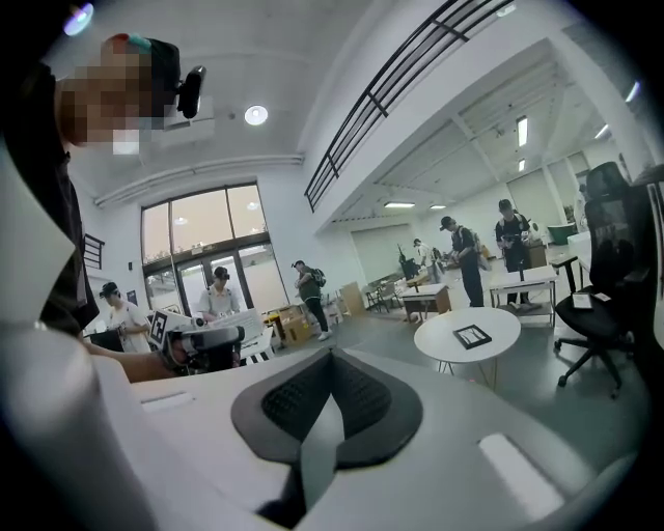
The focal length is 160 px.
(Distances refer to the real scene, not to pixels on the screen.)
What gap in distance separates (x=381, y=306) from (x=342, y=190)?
10.393ft

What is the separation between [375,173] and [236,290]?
3942mm

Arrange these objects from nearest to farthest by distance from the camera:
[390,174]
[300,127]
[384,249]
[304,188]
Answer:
[390,174], [300,127], [304,188], [384,249]

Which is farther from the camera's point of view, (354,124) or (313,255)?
(313,255)

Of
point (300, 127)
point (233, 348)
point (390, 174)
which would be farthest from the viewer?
point (300, 127)

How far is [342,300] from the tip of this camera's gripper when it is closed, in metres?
4.369

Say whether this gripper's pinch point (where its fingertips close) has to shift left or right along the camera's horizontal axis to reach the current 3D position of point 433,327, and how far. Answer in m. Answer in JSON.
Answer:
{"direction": "right", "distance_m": 0.556}

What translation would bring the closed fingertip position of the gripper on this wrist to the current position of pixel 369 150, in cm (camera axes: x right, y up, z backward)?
(56.6, 177.6, -184.9)

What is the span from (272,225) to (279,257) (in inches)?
36.76

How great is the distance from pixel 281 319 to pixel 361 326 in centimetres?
179.1

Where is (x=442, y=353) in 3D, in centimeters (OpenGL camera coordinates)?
(43.5, -33.7, -49.5)

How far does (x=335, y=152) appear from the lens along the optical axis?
281.0cm

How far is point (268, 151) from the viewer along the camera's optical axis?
3.895 meters

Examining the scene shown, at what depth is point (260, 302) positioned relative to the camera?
3772 mm

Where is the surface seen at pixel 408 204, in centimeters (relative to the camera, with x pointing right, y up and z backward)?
(207.7, 171.4, -384.0)

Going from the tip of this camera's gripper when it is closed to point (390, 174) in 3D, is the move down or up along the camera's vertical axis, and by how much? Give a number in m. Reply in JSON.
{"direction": "up", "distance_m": 1.909}

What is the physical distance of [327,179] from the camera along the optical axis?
341.5 cm

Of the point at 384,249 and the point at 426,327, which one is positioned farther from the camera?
the point at 384,249

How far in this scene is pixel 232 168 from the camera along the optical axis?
11.857ft

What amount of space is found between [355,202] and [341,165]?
1088 millimetres

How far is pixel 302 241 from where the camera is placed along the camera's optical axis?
14.271 ft

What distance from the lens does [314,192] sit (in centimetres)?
408.1

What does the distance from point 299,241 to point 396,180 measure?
114.99 inches

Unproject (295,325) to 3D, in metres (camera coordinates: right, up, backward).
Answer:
(-0.757, -1.187, -3.075)

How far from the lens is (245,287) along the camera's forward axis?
12.033ft

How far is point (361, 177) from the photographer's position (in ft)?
7.529
